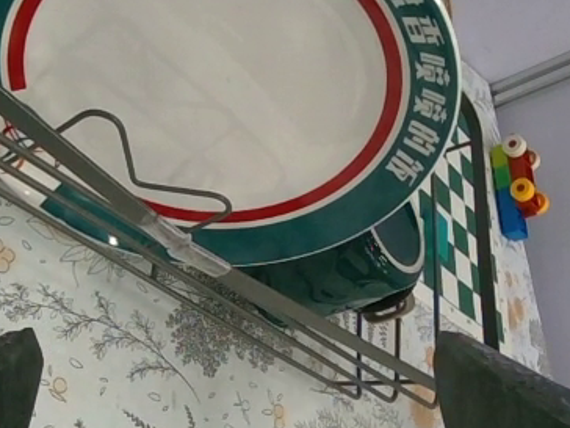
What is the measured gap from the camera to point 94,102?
0.281 metres

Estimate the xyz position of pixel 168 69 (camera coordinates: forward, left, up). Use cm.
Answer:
(26.8, 4.7, 5.7)

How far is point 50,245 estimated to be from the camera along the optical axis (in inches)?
12.88

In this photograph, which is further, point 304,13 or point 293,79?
point 293,79

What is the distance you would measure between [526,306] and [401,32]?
705 millimetres

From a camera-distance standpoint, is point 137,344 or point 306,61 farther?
point 137,344

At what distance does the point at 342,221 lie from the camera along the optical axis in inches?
12.41

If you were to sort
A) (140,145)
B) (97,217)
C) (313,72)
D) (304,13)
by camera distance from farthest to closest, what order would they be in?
(97,217)
(140,145)
(313,72)
(304,13)

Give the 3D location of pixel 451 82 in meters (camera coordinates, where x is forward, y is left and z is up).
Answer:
(0.256, -0.061, 0.048)

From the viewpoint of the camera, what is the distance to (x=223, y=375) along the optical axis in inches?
15.53

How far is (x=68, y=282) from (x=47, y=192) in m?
0.049

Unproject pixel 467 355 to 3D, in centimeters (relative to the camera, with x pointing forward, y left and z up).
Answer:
(12.9, -3.4, -2.7)

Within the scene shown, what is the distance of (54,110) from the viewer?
11.20 inches

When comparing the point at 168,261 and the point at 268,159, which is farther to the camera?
the point at 168,261

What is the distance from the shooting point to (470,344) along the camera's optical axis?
132 mm

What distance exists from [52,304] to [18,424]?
0.642 feet

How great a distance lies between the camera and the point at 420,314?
622mm

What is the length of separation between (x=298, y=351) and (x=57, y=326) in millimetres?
191

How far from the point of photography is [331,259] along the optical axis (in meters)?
0.368

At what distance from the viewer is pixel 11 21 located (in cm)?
24.6

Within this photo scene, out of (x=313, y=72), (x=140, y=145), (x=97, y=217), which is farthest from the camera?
(x=97, y=217)

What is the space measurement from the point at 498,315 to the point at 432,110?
1.860 feet

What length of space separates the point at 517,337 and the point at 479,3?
0.405m
